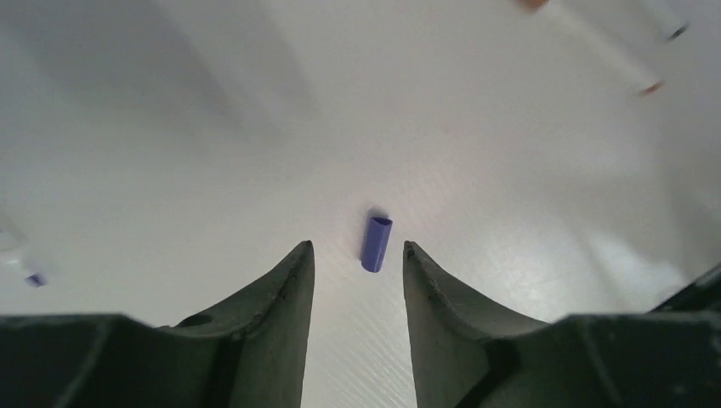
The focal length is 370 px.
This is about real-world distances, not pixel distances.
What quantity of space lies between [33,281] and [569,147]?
29.4 centimetres

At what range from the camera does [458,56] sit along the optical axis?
0.594 ft

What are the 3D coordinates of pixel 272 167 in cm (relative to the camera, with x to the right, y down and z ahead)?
(-4.5, -1.9, 18.1)

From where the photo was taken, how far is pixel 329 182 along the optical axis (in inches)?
7.50

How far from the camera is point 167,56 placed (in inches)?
6.09

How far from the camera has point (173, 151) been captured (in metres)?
0.169

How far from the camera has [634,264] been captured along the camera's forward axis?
0.863 feet

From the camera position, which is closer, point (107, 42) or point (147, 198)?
point (107, 42)

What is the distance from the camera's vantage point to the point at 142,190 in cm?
17.2

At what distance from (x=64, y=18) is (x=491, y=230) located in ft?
0.759

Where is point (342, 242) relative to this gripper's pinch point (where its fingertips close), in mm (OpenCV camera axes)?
(-10, 3, 56)

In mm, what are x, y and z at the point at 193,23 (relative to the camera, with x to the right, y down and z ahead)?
(-71, -77, 152)

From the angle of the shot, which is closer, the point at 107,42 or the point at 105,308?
the point at 107,42

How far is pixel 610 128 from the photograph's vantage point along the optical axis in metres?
0.215

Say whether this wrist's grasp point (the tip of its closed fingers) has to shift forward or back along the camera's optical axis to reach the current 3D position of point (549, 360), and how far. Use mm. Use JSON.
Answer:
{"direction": "back", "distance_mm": 111}

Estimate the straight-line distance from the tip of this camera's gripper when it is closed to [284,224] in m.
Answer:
0.060

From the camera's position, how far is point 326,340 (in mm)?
228

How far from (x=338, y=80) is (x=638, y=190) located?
0.210m

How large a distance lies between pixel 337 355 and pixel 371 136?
0.142 metres

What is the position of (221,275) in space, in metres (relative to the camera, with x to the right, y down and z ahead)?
(-0.076, 0.038, 0.197)

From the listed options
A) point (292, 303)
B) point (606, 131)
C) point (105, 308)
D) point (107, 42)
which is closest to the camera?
point (292, 303)

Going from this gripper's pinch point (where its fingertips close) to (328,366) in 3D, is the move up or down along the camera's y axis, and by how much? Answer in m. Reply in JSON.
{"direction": "down", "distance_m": 0.087}

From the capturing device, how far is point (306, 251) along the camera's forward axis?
13.1cm

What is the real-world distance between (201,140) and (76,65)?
5.5 centimetres

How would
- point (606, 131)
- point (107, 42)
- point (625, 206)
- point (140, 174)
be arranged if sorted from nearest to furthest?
point (107, 42), point (140, 174), point (606, 131), point (625, 206)

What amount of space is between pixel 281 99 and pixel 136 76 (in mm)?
61
